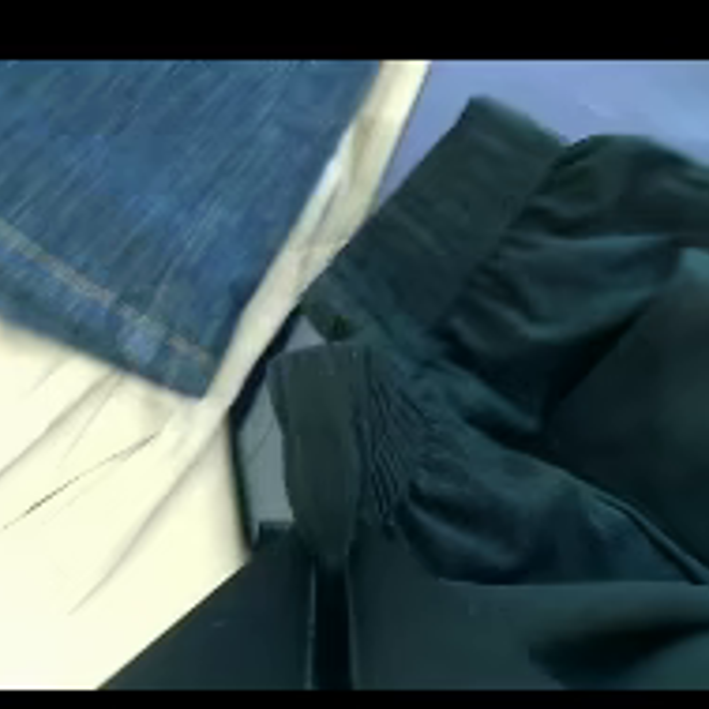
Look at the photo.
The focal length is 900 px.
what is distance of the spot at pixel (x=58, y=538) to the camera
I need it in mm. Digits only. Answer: 335
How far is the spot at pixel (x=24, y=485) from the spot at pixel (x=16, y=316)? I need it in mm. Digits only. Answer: 62
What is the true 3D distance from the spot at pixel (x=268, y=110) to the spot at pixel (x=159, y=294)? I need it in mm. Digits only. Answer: 95
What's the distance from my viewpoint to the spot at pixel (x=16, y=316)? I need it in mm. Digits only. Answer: 316
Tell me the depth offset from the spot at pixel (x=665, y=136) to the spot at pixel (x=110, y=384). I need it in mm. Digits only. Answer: -73
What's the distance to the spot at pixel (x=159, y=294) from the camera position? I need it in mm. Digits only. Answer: 334
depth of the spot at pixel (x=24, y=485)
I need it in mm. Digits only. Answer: 325
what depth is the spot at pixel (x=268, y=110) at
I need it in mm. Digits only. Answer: 373
